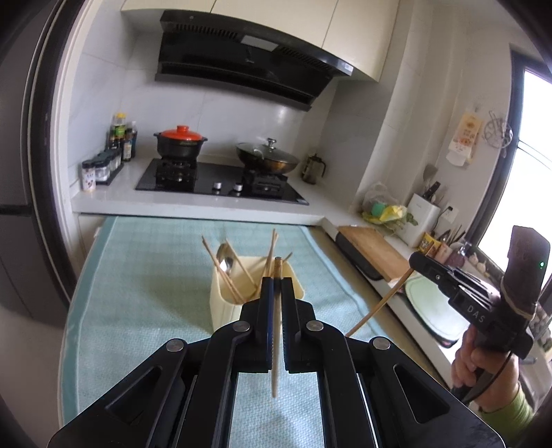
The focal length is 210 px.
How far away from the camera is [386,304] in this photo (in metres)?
0.613

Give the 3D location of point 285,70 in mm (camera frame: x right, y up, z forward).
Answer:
(51, 781, 889)

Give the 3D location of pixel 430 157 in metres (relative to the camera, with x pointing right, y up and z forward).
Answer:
(0.818, 0.358, 0.883)

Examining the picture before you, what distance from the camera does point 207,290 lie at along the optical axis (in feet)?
1.596

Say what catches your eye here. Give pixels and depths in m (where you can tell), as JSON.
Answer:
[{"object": "stove", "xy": [221, 182]}, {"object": "teal mat", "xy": [138, 276], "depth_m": 0.440}, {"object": "cream utensil holder", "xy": [224, 304], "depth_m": 0.328}]

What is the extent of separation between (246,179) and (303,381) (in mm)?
910

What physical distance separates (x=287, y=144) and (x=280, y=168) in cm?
43.7

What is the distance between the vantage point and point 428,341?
0.423 meters

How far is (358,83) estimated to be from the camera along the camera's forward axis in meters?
0.998

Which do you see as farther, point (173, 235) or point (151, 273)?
point (173, 235)

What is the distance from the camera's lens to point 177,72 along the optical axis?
777 millimetres

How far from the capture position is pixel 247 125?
1161 millimetres

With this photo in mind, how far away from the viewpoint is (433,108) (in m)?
0.758

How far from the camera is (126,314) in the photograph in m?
0.342

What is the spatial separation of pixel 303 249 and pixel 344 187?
1.812 feet

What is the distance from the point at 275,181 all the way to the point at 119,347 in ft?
3.038

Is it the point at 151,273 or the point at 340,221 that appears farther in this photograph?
the point at 340,221

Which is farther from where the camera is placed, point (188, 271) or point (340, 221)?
point (340, 221)
